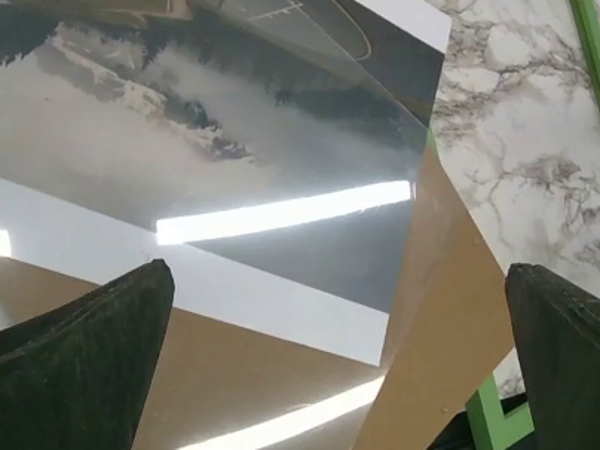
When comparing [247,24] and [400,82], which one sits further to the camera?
[400,82]

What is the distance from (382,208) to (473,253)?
8.9cm

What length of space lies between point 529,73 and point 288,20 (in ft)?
0.962

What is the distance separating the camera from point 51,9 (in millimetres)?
345

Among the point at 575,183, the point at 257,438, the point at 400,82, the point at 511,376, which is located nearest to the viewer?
the point at 257,438

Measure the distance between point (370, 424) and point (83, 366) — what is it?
331mm

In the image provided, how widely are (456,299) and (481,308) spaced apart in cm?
2.6

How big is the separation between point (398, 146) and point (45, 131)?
243 millimetres

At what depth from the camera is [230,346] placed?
36.7 centimetres

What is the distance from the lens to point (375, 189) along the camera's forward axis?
0.438 metres

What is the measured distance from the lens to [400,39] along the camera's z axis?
0.457 metres

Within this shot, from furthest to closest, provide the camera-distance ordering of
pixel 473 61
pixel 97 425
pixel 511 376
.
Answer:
pixel 473 61, pixel 511 376, pixel 97 425

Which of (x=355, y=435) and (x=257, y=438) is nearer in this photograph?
(x=257, y=438)

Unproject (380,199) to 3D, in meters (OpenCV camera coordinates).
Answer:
(0.062, -0.019, 0.437)

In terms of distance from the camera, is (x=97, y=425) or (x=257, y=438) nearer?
(x=97, y=425)

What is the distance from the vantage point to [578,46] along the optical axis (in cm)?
63.6

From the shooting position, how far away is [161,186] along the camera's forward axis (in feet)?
1.186

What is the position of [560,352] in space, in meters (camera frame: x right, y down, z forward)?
(0.050, 0.025, 0.107)

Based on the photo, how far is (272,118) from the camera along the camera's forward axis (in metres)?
0.406

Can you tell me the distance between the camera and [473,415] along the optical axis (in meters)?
0.455

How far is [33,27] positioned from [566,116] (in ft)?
1.677

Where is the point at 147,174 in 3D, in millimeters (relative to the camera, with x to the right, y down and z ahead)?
(-90, -30, 359)

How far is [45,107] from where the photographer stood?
33.5cm
